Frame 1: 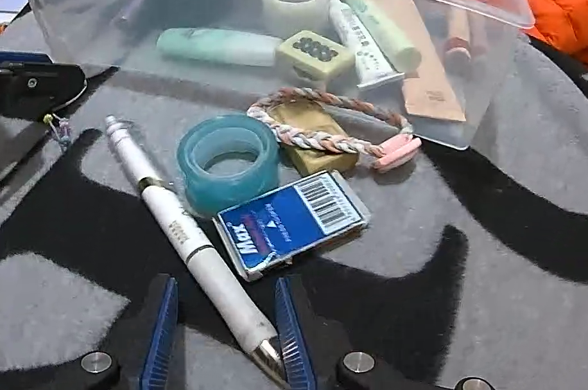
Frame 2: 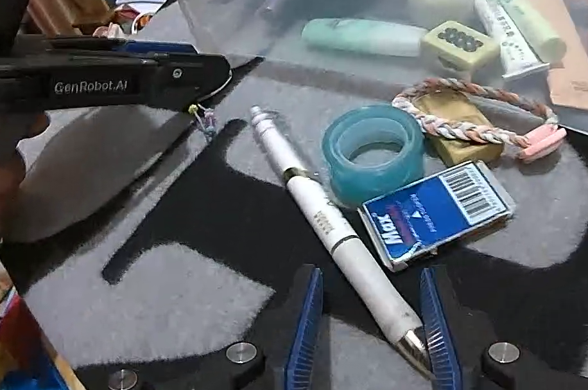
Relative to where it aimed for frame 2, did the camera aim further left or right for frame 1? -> right
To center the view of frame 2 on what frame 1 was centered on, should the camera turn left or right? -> right
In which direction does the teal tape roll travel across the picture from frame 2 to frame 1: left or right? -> left
